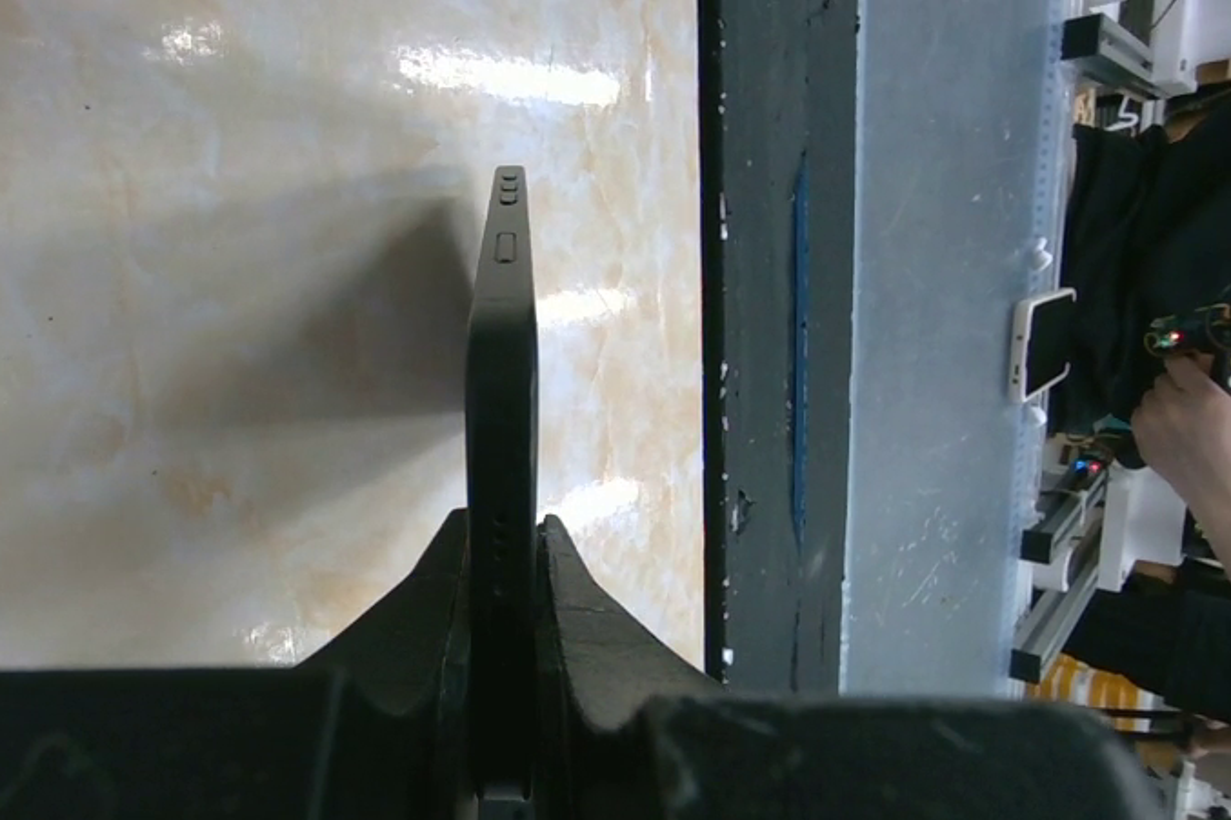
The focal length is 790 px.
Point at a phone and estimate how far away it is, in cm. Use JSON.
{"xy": [1042, 315], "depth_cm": 62.6}
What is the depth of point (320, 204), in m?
0.19
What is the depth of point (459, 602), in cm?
10.0
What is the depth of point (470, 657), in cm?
9.1
